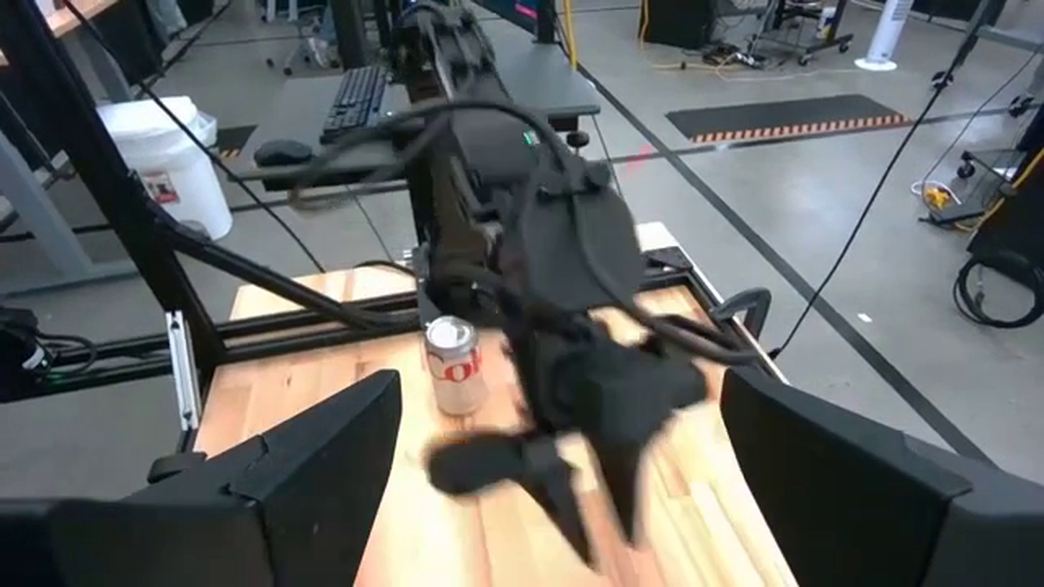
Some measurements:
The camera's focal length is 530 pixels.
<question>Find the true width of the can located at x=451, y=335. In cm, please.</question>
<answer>5.9 centimeters</answer>
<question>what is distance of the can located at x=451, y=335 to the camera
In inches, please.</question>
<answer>24.1 inches</answer>
